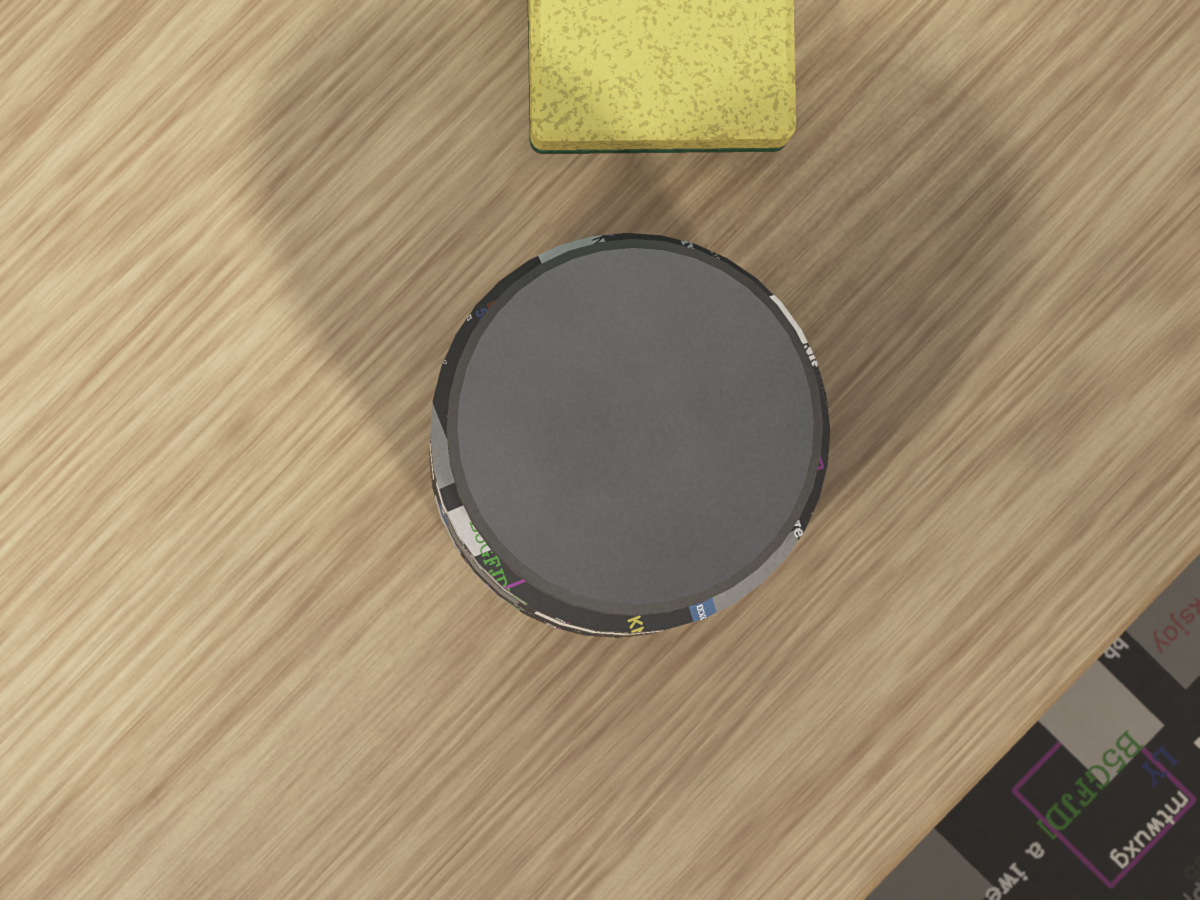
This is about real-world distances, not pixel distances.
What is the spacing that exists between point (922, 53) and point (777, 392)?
0.13m

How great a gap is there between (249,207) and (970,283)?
159 millimetres

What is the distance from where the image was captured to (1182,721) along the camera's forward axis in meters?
1.75

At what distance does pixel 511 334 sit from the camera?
83.3cm

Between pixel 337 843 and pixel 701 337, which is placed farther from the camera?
pixel 337 843

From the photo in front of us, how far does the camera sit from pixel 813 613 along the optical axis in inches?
36.54

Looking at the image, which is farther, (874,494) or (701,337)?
(874,494)

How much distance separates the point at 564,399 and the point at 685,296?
3.1 cm

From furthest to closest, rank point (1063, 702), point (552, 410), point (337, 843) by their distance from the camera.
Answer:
1. point (1063, 702)
2. point (337, 843)
3. point (552, 410)

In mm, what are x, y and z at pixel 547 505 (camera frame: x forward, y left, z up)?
(832, 10, -11)

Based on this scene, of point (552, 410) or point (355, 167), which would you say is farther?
point (355, 167)

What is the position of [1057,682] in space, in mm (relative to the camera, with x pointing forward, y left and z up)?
(930, -100, -51)

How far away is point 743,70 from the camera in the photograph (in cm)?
91.0

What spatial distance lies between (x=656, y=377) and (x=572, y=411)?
1.8cm

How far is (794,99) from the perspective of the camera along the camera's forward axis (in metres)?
0.91

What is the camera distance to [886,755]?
0.93 m

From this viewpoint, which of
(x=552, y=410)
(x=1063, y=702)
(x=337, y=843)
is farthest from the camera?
(x=1063, y=702)

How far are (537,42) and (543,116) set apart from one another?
16mm

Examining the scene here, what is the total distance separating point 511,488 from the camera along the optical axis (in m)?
0.83

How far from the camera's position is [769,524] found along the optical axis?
83.3 cm

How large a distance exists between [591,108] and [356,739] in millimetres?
146

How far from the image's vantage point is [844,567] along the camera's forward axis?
0.93 meters

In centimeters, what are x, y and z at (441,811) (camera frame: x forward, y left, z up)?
(92.2, 3.4, -7.8)
